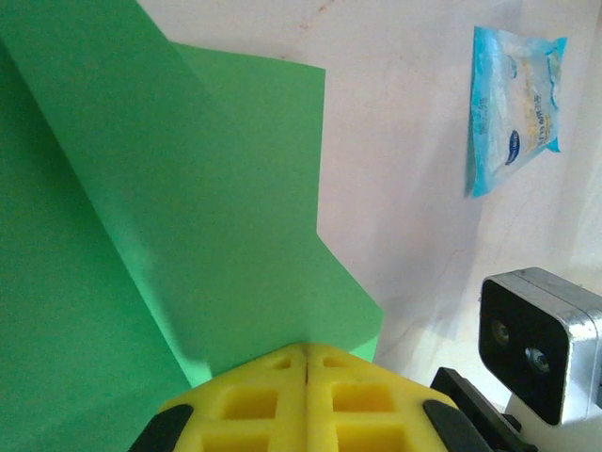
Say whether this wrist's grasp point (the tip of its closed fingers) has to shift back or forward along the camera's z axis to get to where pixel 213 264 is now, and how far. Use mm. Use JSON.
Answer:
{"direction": "back", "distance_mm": 19}

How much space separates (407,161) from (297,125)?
8.2 cm

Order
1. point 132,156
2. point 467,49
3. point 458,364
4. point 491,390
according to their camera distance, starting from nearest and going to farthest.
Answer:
point 132,156
point 467,49
point 458,364
point 491,390

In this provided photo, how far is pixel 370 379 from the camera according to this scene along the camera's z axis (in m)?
0.072

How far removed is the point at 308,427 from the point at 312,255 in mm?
45

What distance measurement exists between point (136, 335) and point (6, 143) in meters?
0.041

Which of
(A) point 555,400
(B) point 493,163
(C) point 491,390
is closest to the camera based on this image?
(A) point 555,400

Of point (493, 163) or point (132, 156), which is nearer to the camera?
point (132, 156)

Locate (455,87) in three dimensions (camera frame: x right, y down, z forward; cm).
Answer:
(7.8, -7.0, 18.5)

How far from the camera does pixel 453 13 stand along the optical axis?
6.71 inches

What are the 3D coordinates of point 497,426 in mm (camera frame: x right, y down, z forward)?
(79, 81, 149)

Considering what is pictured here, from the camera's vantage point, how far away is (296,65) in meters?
0.095

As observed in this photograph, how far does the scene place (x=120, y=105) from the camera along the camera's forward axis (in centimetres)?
6.0

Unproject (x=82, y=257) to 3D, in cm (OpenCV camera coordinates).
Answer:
(-3.9, 0.6, 6.6)

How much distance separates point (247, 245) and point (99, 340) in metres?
0.034

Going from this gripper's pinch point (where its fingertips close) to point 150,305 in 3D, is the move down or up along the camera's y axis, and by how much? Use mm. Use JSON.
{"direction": "up", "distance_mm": 19}

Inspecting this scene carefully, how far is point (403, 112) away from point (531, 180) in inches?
11.10

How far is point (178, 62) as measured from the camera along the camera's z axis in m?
0.066

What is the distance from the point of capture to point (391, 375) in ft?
0.240

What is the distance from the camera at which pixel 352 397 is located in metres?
0.072

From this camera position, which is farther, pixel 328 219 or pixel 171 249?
pixel 328 219

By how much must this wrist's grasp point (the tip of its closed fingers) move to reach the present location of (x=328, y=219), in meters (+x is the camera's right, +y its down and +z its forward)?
(0.008, -0.037, 0.031)

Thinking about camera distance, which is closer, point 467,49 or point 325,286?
point 325,286

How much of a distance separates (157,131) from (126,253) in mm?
22

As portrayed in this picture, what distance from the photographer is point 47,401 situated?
6.8cm

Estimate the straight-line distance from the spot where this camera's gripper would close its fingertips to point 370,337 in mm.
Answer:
30

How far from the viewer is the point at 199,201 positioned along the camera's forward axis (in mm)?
71
